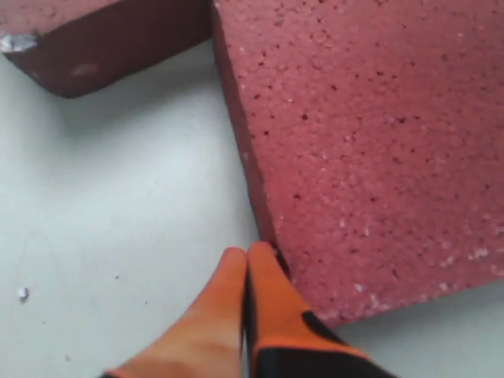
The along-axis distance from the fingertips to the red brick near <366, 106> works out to 25 mm.
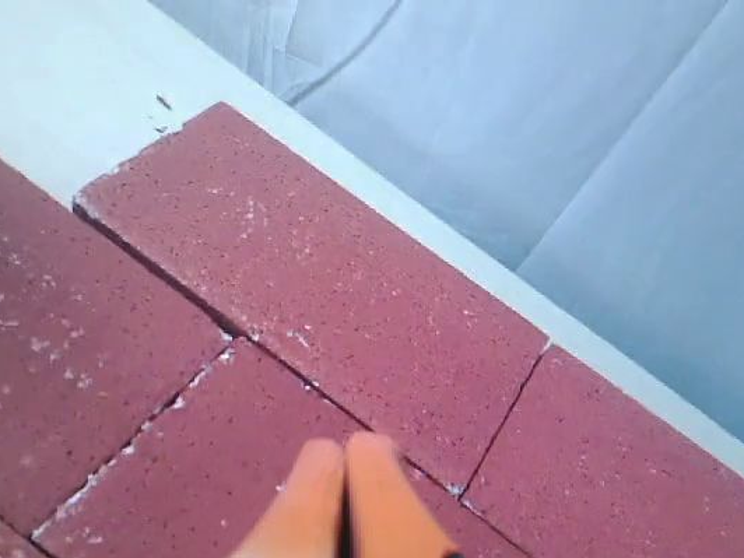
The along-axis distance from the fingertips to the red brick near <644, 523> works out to 172 mm.
